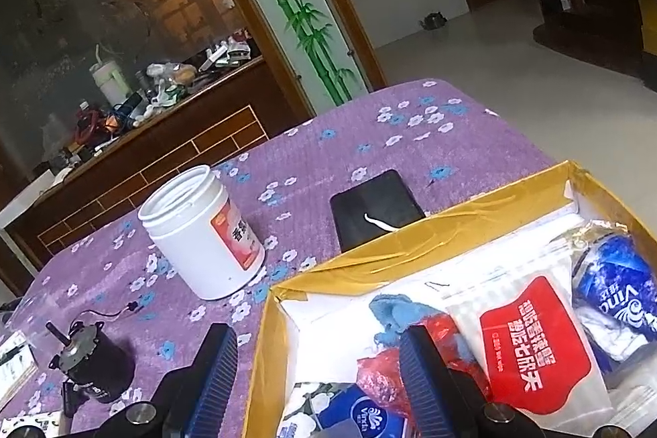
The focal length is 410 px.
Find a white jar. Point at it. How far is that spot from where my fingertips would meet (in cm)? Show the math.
Where the fingertips would meet: pixel (316, 341), depth ~ 12.9 cm
White jar: pixel (192, 218), depth ~ 34.0 cm
Forward = object depth - fingertip depth = 34.0 - 12.9 = 21.1 cm
Right of the fingertips ~ -10.3 cm
Down from the fingertips ~ -4.5 cm
Distance = sqrt(forward**2 + right**2 + down**2) = sqrt(21.1**2 + (-10.3)**2 + (-4.5)**2) = 23.9 cm
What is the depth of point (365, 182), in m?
0.419
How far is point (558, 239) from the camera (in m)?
0.198
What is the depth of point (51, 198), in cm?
123.6
